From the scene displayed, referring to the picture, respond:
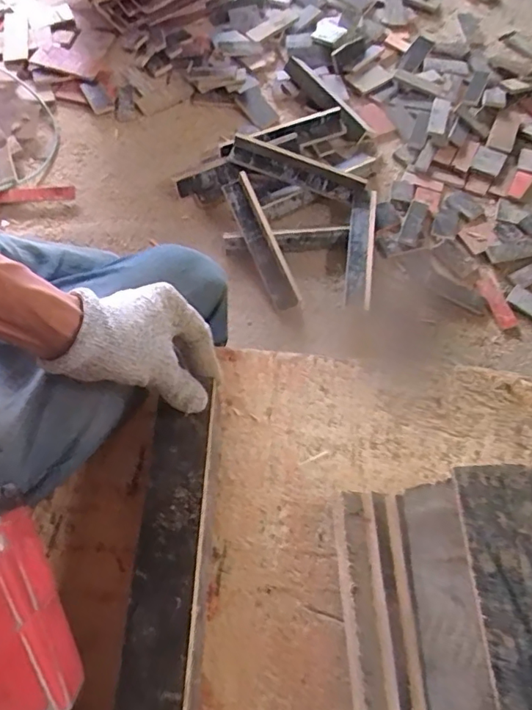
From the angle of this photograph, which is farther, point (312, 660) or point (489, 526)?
point (312, 660)

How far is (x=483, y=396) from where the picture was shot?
1.737ft

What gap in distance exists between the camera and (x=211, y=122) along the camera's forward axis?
67.22 inches

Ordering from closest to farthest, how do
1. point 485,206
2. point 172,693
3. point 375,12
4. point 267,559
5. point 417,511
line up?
point 172,693, point 417,511, point 267,559, point 485,206, point 375,12

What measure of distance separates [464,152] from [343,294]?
621 millimetres

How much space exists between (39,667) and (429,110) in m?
1.786

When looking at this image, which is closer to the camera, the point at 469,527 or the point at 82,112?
the point at 469,527

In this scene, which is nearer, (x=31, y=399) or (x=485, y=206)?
(x=31, y=399)

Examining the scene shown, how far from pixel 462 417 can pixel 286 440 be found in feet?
0.563

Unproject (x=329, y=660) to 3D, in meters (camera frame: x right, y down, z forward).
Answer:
(0.048, 0.235, 0.413)

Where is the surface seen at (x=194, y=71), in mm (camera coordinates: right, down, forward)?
(-240, -953, 1783)

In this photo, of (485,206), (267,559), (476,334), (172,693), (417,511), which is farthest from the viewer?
(485,206)

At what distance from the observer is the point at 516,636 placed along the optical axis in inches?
12.78

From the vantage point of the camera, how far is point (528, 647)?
32.1 cm

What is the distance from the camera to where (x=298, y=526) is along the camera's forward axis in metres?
0.463

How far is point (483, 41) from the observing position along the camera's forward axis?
73.23 inches

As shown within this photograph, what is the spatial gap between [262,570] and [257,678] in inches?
3.01

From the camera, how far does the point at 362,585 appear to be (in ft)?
1.351

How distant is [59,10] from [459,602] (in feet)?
7.715

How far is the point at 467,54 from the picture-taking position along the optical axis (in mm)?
1855

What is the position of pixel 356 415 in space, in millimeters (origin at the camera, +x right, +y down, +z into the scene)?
(87, 59, 517)

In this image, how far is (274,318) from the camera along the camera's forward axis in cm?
133.2

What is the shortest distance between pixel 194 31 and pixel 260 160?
28.56 inches
